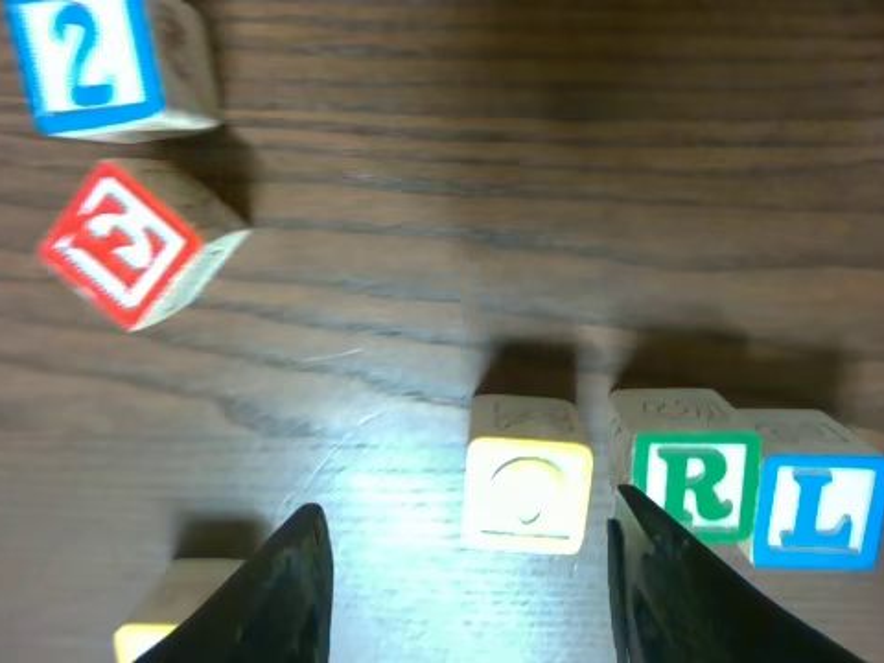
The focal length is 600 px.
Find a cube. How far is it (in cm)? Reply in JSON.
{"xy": [691, 439], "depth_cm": 13.9}
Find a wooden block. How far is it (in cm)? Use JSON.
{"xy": [115, 54], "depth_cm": 12.8}
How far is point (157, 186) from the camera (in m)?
0.140
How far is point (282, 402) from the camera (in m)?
0.177
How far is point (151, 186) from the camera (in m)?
0.137
